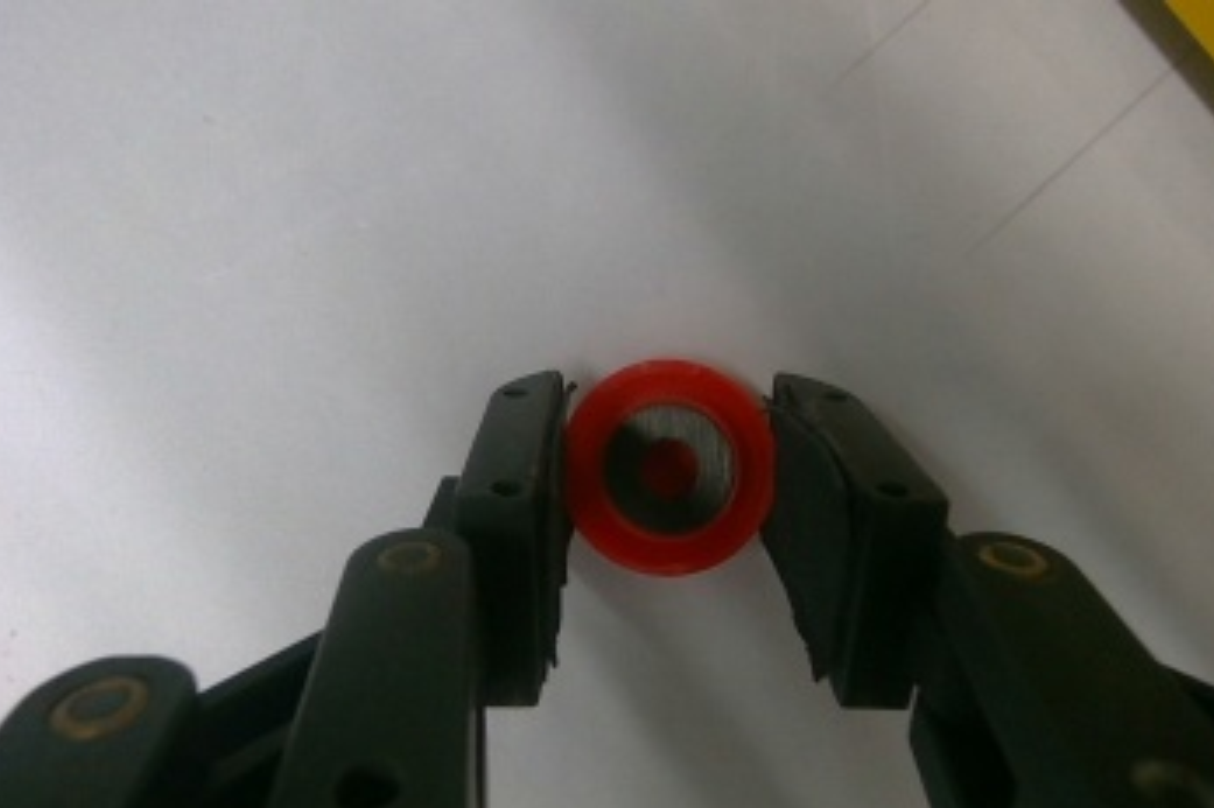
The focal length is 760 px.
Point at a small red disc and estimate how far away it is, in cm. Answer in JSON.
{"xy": [666, 428], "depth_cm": 8.8}
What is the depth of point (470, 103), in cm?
10.9
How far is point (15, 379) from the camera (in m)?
0.111
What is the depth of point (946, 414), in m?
0.110
